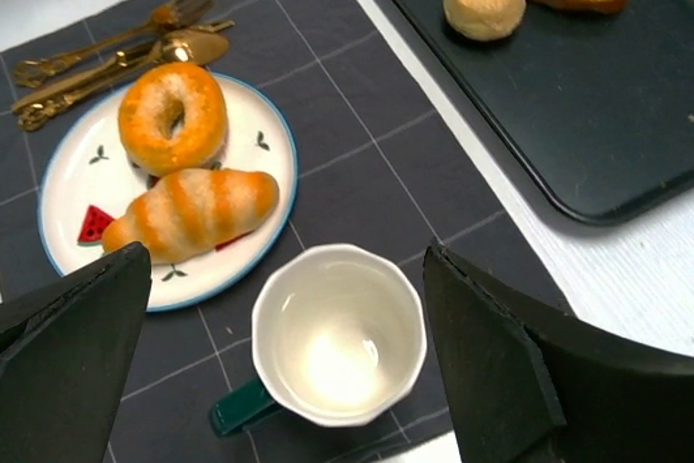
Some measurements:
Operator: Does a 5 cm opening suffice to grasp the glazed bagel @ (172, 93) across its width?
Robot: no
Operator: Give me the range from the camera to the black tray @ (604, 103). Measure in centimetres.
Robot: Estimated at 39.4 cm.
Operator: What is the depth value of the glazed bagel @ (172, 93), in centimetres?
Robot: Depth: 40.0 cm.
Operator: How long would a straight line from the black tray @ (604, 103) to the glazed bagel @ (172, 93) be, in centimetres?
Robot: Roughly 33.7 cm in a straight line.
